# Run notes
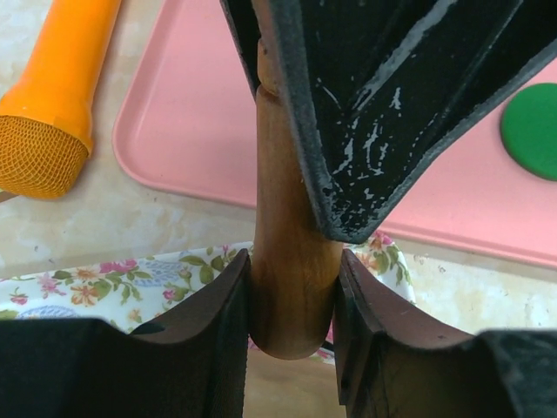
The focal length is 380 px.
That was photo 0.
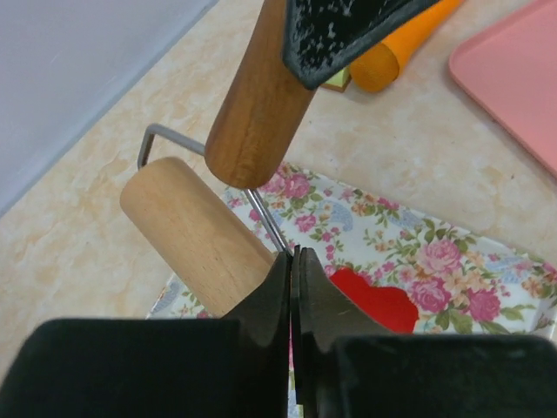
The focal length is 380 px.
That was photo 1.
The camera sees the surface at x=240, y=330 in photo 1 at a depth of 3.4 cm.
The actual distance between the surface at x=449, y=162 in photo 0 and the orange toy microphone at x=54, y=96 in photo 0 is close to 22.0 cm.
